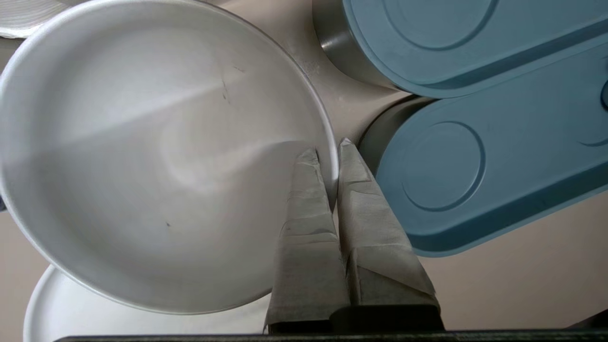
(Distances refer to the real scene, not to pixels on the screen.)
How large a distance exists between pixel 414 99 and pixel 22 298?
1.071 ft

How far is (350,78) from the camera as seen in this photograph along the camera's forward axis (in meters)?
0.215

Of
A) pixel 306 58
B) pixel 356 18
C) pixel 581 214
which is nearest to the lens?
pixel 356 18

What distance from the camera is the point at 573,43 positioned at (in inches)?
7.33

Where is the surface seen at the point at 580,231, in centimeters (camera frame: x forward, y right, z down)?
(31.6, 28.7, 6.1)

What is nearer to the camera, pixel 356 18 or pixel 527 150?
pixel 356 18

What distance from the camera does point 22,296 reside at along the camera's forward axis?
0.746 feet

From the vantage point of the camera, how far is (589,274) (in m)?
0.335

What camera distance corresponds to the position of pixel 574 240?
31.8 cm

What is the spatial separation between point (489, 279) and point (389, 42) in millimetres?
280

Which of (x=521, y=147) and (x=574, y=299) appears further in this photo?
(x=574, y=299)

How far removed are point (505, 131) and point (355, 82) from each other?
0.395 ft

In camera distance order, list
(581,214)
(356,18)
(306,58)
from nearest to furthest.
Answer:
(356,18), (306,58), (581,214)

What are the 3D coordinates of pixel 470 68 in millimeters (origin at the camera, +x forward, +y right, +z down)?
(172, 93, -59)

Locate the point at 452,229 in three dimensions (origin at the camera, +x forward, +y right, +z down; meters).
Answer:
(0.239, 0.115, 0.045)

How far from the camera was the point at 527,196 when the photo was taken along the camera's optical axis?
0.245 metres

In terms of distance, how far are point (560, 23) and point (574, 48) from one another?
0.018m

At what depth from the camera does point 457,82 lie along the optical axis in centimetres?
16.9

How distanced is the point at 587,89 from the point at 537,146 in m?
0.056

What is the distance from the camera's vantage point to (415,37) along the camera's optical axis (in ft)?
0.530

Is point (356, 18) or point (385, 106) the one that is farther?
point (385, 106)

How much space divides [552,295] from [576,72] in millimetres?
248

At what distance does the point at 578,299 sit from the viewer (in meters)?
0.343
